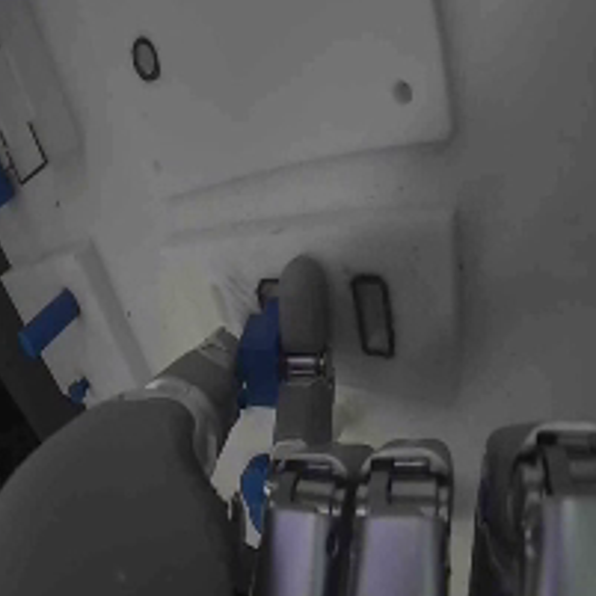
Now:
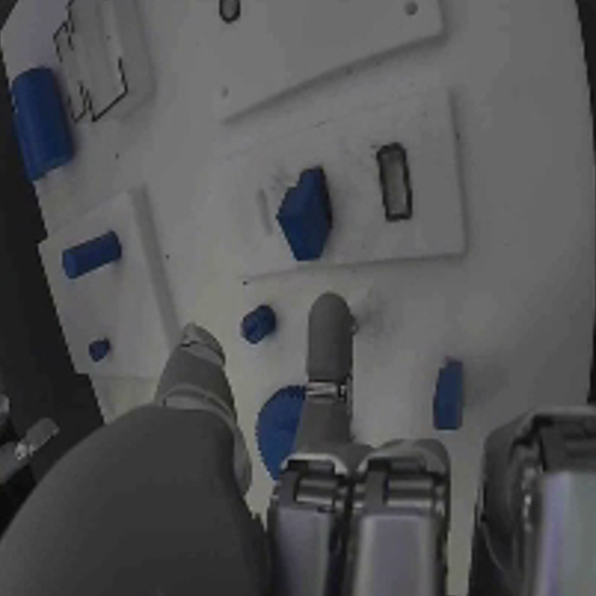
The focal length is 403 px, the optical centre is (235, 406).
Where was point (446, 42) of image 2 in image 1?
[453, 143]
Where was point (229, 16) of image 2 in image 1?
[147, 73]
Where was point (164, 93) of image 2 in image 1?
[93, 147]
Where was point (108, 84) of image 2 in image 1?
[26, 149]
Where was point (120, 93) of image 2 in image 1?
[39, 163]
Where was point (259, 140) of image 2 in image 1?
[208, 221]
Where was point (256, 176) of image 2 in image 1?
[208, 271]
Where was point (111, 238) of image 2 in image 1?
[67, 297]
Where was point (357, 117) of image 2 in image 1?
[325, 230]
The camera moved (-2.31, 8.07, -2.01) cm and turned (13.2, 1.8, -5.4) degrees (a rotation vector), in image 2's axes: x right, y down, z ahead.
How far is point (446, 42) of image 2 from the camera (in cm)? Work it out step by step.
Match in image 1: (453, 143)
Lens distortion: too large to triangulate
Depth by eye ≈ 11.4 cm
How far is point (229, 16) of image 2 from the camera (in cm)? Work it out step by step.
Match in image 1: (147, 73)
Lens distortion: too large to triangulate
Depth by eye ≈ 15.3 cm
